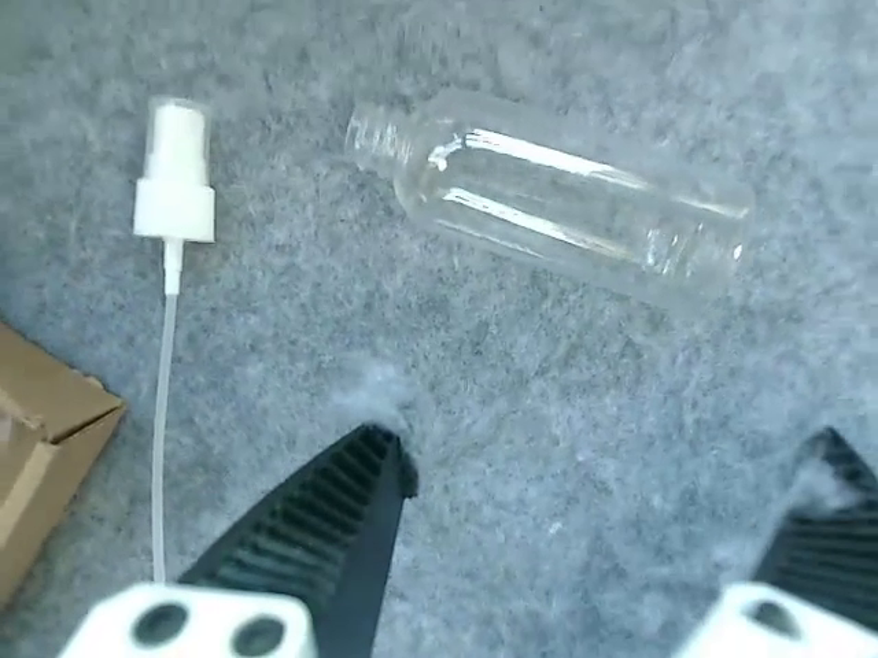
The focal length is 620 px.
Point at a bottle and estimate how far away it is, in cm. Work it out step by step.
Location: (549, 206)
Edges: (350, 122), (740, 252)
Size in pixels = √((740 − 350)² + (252 − 122)²) = 411 px
Actual size ≈ 13.1 cm
Depth = focal length × actual size ÷ size in pixels = 620 × 13.1 ÷ 411 = 19.8 cm
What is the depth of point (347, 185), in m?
0.199
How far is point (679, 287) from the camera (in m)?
0.202
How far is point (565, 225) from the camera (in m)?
0.199
